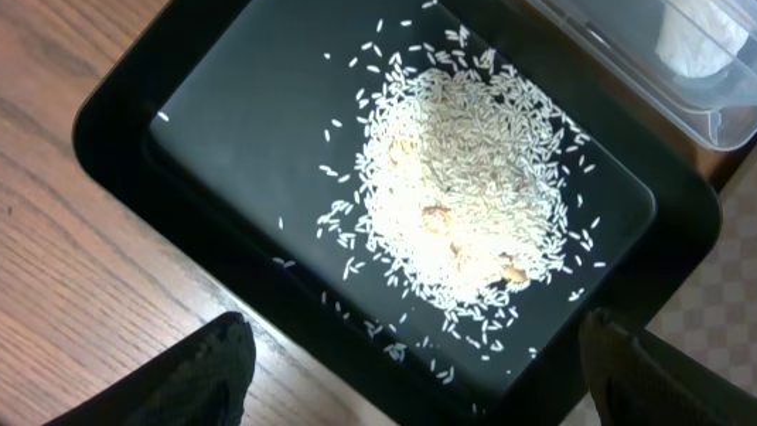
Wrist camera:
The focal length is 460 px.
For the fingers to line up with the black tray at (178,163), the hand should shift 12.6 centimetres left.
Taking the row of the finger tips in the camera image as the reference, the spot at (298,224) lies above it.
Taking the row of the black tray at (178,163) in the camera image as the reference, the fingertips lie below it.
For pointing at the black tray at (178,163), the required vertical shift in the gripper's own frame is down.
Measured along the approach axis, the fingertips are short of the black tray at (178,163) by 15.3 centimetres.
